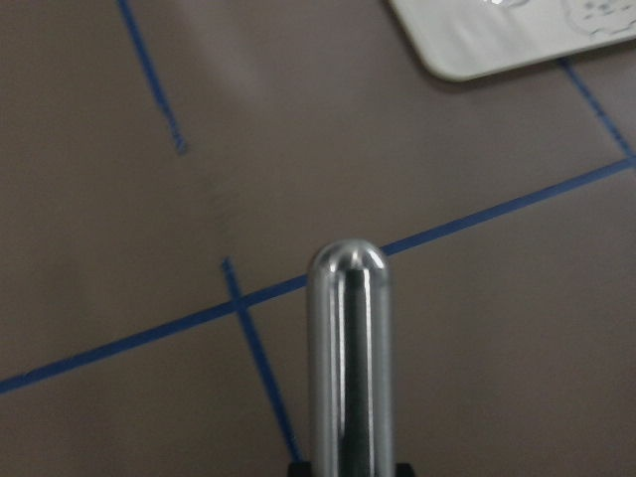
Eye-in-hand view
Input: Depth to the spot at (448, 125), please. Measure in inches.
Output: About 18.1 in.
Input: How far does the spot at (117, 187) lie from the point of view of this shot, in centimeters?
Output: About 41.0 cm.
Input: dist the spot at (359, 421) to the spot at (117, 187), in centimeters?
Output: About 35.1 cm.
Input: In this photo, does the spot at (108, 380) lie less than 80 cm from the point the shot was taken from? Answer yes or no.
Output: Yes.
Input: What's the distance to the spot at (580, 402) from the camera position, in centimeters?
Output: About 37.7 cm.
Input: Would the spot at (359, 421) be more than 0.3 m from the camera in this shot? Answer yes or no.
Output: No.
